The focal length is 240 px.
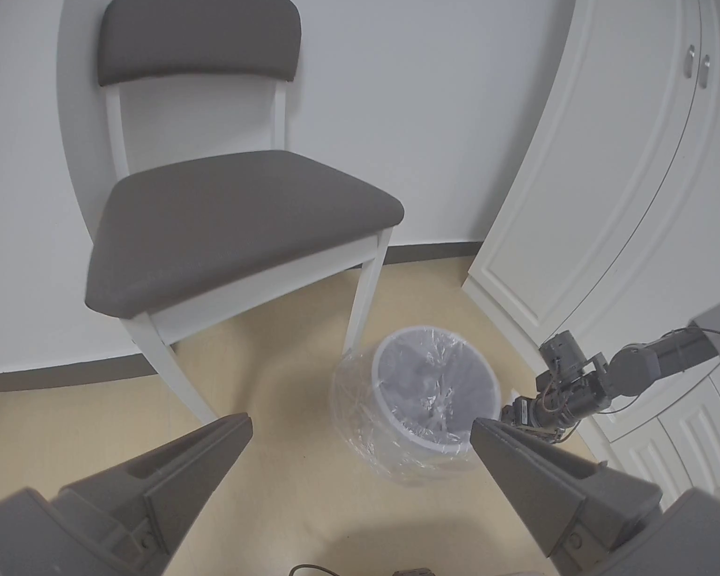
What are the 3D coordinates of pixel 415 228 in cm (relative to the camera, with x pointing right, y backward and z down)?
(22.7, -96.9, -24.2)

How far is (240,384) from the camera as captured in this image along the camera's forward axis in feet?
1.703

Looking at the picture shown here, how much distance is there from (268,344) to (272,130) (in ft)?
1.749

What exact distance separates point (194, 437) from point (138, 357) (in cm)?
58.8

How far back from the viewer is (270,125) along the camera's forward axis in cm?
50.0

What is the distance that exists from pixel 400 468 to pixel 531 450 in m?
0.344

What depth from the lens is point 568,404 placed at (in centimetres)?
24.6

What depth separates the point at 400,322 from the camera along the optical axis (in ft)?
2.576

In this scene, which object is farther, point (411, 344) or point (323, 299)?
point (323, 299)

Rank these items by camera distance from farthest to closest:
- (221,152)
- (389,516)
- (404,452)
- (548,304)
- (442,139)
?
(442,139) → (548,304) → (221,152) → (389,516) → (404,452)

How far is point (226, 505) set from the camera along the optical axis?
12.49 inches

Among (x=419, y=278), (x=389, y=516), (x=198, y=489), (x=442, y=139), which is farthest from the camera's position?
(x=419, y=278)

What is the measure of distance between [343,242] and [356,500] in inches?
19.10

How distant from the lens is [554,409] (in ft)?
0.872

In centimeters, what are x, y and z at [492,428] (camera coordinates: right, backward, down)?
(4.7, -7.2, 5.0)

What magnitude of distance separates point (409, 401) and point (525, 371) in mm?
597

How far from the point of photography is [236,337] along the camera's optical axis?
615mm

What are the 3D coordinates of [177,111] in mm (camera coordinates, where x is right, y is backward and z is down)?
(-392, -379, -389)

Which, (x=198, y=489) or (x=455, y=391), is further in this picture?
(x=455, y=391)

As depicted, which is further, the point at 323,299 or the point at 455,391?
the point at 323,299

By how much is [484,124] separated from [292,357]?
40.16 inches

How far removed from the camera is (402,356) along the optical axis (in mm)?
422

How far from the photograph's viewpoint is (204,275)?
0.174 metres
